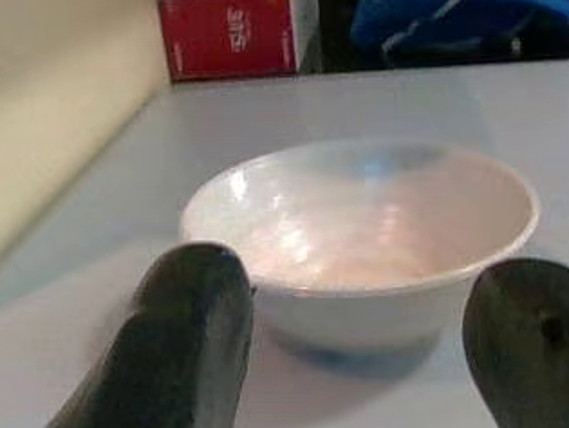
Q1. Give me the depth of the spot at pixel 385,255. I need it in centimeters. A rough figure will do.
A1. 34

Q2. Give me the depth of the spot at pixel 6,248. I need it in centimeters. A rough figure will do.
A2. 49

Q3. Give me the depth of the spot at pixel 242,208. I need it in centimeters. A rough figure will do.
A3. 35

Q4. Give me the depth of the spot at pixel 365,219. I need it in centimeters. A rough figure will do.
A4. 35

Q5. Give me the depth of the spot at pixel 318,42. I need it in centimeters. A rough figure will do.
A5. 91

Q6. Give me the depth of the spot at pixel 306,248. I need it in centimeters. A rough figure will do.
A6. 35

